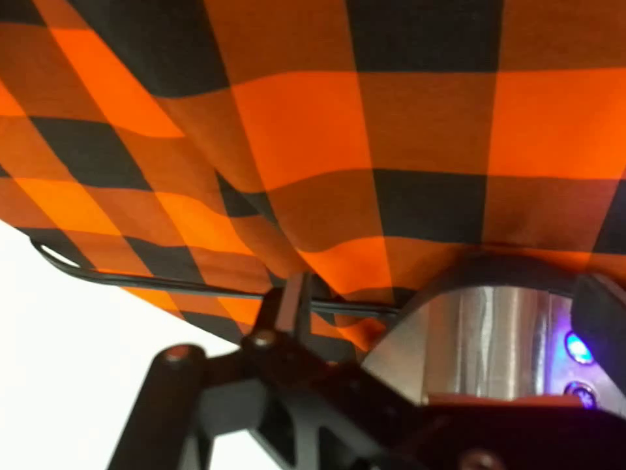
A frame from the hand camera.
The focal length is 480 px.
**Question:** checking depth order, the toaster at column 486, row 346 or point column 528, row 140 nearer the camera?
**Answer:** point column 528, row 140

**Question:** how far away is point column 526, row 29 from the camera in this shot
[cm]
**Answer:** around 11 centimetres

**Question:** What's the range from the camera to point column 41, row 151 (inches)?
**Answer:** around 9 inches

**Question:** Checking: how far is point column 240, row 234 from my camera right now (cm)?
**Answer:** around 23 centimetres

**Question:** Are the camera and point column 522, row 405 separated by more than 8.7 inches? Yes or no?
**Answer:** no

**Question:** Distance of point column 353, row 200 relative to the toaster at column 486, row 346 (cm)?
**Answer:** around 8 centimetres

